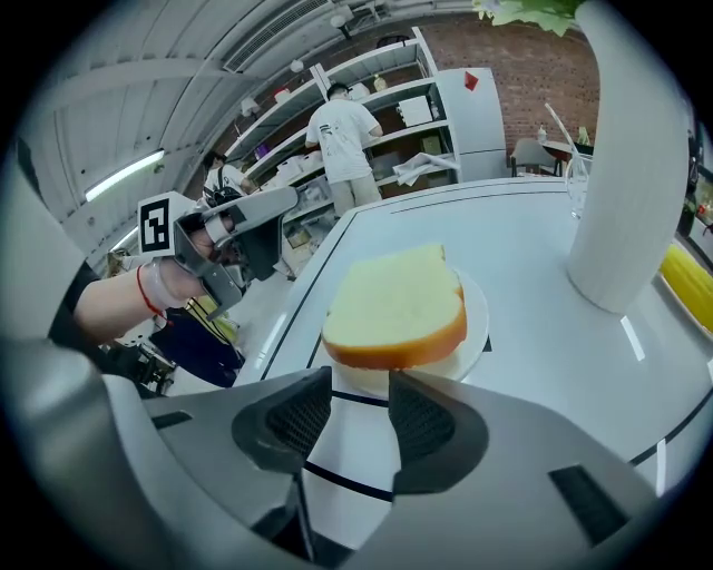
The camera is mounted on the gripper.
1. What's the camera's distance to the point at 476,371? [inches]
Close to 4.1 in.
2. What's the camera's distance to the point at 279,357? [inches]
Close to 7.5 in.
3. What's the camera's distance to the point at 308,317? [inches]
Close to 8.8 in.
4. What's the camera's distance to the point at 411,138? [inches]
Close to 64.1 in.
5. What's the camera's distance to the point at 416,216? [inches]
Close to 12.5 in.
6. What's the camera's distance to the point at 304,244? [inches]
Close to 95.7 in.
